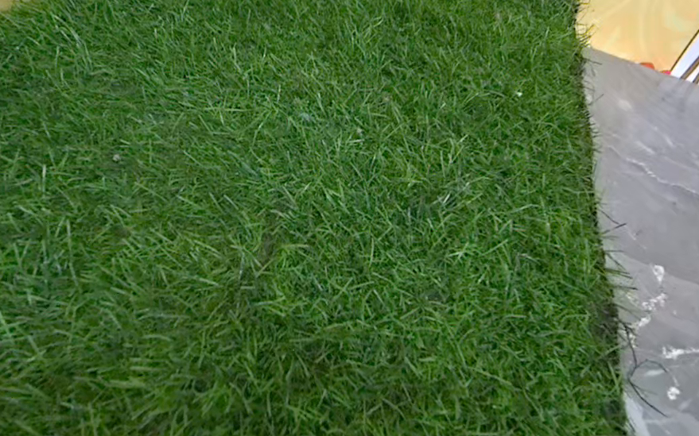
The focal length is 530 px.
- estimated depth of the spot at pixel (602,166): 34.4 cm.
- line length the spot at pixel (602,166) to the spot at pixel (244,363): 26.0 cm.
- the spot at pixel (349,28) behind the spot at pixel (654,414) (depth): 10.6 cm.
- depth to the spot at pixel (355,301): 21.7 cm.
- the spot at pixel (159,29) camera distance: 29.6 cm.
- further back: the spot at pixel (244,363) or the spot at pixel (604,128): The spot at pixel (604,128).
